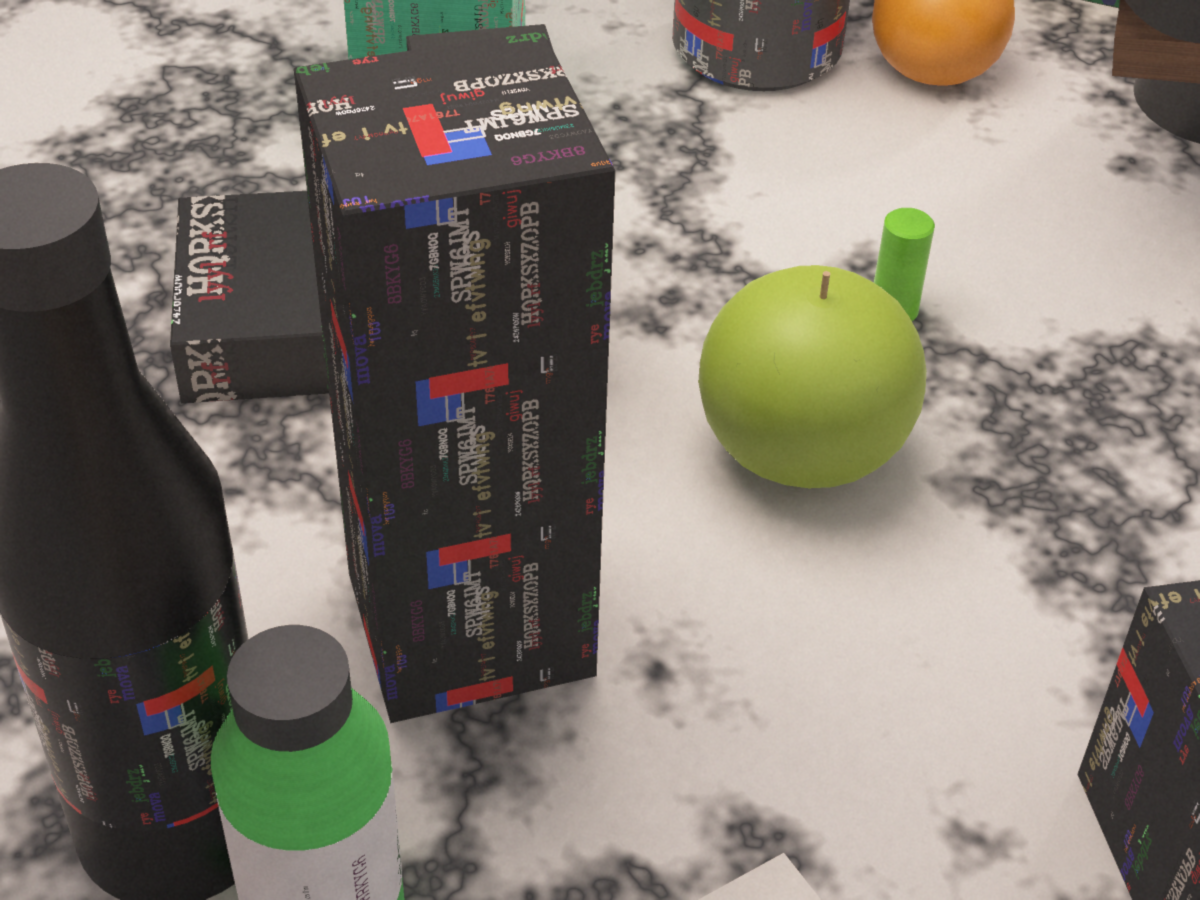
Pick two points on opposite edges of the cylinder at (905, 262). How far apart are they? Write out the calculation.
Actual span ≈ 1.9 cm
Opposite edges: (878, 257), (926, 266)
Apparent span = √((926 - 878)² + (266 - 257)²) = 49 px
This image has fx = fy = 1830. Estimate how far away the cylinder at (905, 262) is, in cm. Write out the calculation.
Depth = focal length · actual span / apparent span = 1830 · 1.9 / 49 = 71.0 cm
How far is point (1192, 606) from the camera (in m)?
0.50
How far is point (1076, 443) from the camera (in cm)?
67.7
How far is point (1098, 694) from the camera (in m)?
0.59
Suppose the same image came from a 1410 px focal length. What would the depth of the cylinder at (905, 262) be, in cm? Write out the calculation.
Depth = focal length · actual span / apparent span = 1410 · 1.9 / 49 = 54.7 cm
